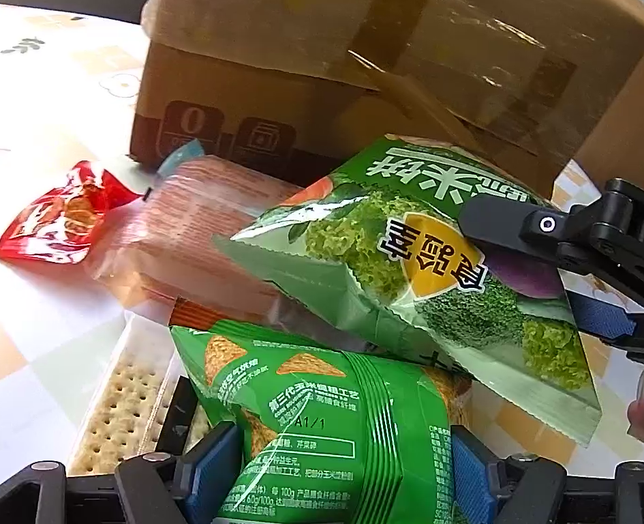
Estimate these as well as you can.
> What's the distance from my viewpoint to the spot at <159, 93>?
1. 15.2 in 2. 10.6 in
2.
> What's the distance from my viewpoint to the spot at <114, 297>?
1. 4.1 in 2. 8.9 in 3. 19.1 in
2.
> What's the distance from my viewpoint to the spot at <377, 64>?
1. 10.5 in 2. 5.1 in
1.
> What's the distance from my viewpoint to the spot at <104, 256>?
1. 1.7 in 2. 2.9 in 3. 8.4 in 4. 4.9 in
3.
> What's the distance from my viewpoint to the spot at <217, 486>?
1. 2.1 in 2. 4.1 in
2.
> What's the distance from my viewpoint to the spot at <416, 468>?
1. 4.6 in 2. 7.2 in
1.
